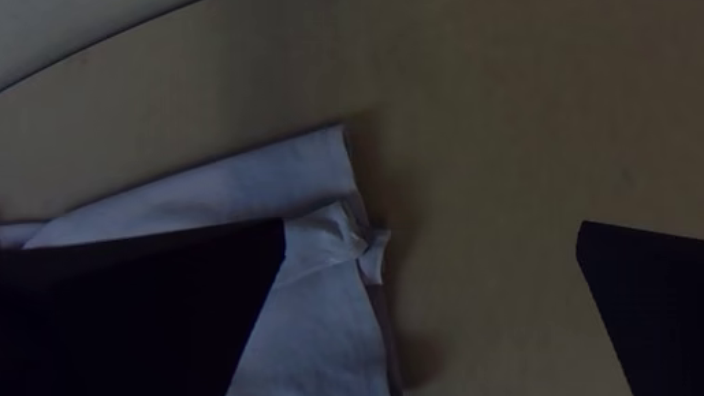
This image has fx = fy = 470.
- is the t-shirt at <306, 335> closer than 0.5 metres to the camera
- yes
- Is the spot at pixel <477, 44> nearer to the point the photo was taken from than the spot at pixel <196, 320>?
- no
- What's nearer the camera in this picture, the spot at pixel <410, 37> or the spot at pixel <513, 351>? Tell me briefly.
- The spot at pixel <513, 351> is closer to the camera.
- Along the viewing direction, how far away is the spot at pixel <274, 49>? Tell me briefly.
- Estimated at 0.364 metres.
